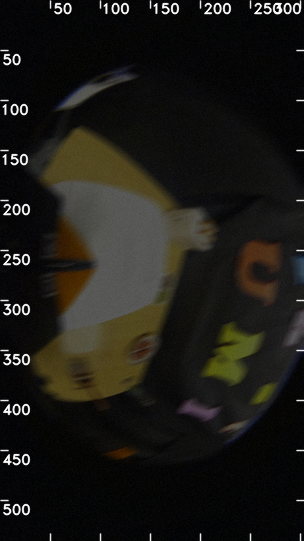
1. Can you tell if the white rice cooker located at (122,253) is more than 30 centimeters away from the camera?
Nope
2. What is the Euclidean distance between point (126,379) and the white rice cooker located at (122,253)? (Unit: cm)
About 68.6 centimeters
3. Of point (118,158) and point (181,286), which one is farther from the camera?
Point (181,286)
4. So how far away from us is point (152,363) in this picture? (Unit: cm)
About 72.5 centimeters
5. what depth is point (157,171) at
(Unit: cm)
About 66.0 centimeters
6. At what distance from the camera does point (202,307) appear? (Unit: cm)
About 61.8 centimeters
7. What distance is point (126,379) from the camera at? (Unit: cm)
About 52.2 centimeters
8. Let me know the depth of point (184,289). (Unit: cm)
About 69.9 centimeters
